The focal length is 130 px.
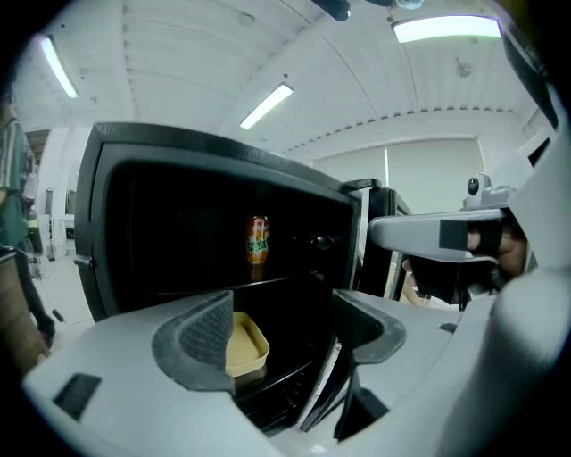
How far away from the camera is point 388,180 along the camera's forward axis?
2.22 m

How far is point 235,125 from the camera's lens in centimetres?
255.1

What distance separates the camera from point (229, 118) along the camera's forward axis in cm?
227.7

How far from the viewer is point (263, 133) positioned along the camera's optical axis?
291.3 centimetres

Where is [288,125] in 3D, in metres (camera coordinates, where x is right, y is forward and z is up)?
(0.077, 2.580, 2.248)

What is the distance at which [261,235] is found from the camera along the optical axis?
1.045ft

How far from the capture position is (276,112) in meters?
2.19

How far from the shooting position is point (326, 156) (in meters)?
2.94

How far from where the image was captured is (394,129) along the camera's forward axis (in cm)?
179.3

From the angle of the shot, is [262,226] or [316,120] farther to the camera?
[316,120]

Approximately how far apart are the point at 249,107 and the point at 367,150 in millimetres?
2519

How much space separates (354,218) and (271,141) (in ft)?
12.69

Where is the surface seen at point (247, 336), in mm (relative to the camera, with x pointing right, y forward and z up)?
(-102, 301, -299)

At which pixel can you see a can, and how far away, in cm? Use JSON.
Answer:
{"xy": [257, 240], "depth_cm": 31.5}

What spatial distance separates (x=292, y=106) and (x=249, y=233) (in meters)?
2.79

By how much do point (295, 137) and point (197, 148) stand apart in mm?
3693

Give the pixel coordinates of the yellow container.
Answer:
(243, 344)

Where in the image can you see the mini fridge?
[135,224]

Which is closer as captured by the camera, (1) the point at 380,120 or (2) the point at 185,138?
(2) the point at 185,138

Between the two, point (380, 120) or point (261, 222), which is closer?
point (261, 222)
